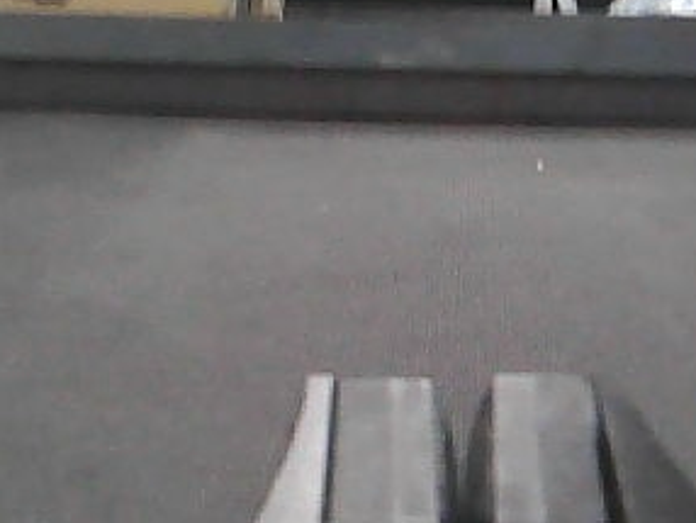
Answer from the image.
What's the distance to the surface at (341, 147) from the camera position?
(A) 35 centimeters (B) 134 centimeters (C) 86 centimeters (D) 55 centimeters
C
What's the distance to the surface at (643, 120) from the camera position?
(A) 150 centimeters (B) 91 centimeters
B
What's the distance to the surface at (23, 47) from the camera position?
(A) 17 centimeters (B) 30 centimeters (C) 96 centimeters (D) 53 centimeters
C
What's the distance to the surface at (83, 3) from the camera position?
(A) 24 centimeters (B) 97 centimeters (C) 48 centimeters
B
